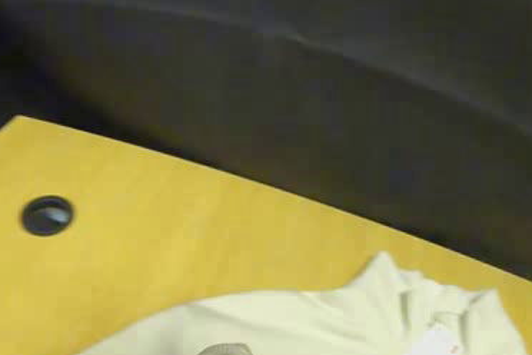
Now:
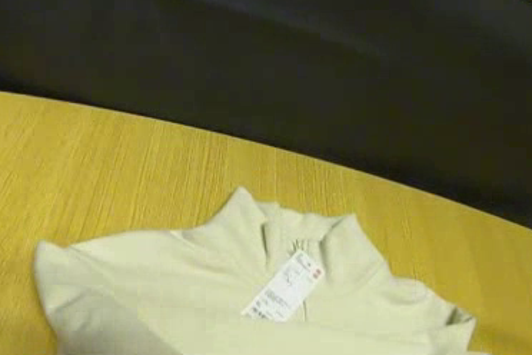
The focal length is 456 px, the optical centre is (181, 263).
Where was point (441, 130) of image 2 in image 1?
out of view
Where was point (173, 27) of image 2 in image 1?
[320, 89]
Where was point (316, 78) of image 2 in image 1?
[471, 158]
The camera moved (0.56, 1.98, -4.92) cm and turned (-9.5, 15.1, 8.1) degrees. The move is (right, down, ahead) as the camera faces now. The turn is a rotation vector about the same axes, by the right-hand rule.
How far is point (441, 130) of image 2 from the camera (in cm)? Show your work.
Match in image 1: out of view, so can't triangulate
Depth ≈ 44.8 cm
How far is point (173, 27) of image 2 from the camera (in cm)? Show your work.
Match in image 1: (320, 89)
Lens distortion: too large to triangulate
Depth ≈ 38.8 cm
